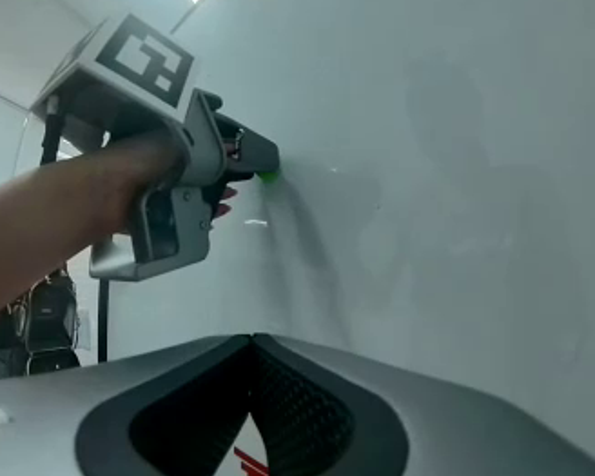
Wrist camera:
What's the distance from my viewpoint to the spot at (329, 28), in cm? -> It's roughly 24.9 cm from the lens.
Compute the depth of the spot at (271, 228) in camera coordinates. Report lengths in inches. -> It's roughly 11.0 in from the lens.
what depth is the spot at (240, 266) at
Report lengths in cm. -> Looks like 30.2 cm.
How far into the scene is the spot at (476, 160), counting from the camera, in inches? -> Maybe 6.8 in.
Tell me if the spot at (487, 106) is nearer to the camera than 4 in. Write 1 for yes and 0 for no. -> 0
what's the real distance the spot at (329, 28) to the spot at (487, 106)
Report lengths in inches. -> It comes to 7.3 in.
